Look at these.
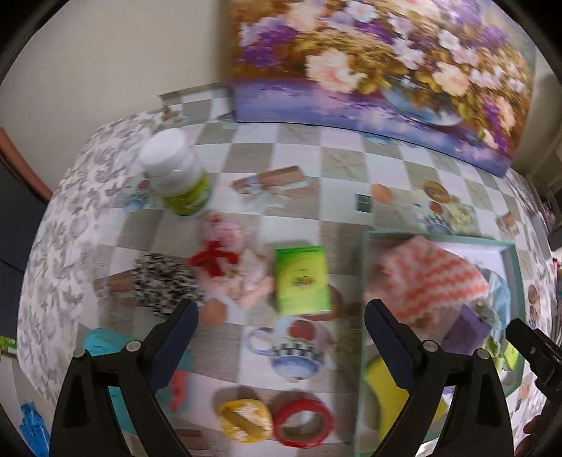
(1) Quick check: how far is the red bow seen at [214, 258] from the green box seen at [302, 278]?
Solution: My estimate is 81 millimeters.
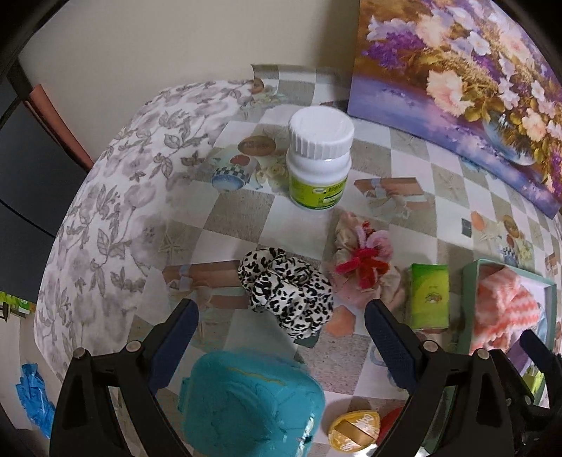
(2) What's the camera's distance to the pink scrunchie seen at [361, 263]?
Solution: 165 millimeters from the camera.
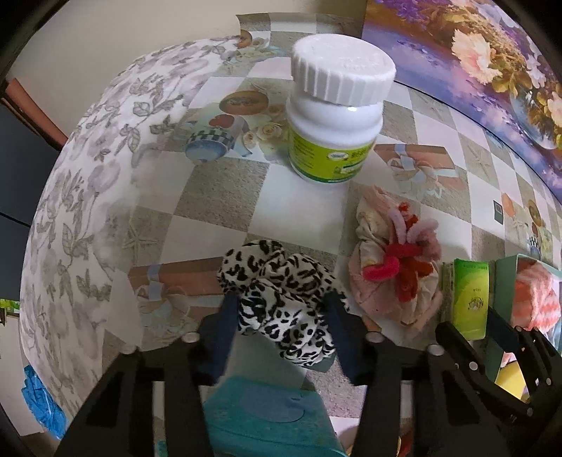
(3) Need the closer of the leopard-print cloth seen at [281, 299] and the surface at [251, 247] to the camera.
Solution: I'd say the leopard-print cloth seen at [281, 299].
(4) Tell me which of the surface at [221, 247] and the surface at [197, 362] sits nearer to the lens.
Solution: The closer one is the surface at [197, 362].
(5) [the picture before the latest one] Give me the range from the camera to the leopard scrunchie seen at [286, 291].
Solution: The leopard scrunchie seen at [286, 291] sits about 165 millimeters away.
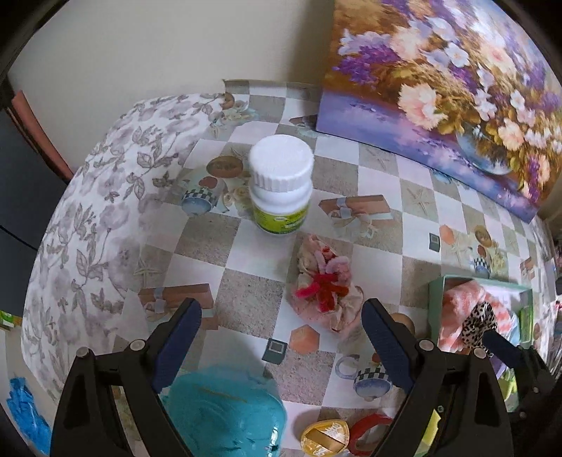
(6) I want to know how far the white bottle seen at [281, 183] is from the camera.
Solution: Depth: 152 millimeters.
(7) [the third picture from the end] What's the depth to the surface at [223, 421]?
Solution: Looks like 87 millimeters.
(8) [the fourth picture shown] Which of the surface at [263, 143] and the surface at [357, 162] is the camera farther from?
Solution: The surface at [357, 162] is further.
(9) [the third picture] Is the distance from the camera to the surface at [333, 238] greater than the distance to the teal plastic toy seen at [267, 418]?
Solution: Yes.
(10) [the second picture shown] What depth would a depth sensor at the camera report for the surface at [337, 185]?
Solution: Roughly 178 millimeters.
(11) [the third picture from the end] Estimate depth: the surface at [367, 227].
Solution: About 179 millimeters.
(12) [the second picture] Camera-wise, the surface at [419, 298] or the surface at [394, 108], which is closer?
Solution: The surface at [419, 298] is nearer the lens.
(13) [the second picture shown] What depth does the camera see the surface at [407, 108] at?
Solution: About 236 millimeters.
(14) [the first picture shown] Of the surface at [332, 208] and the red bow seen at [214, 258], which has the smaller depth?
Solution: The red bow seen at [214, 258].
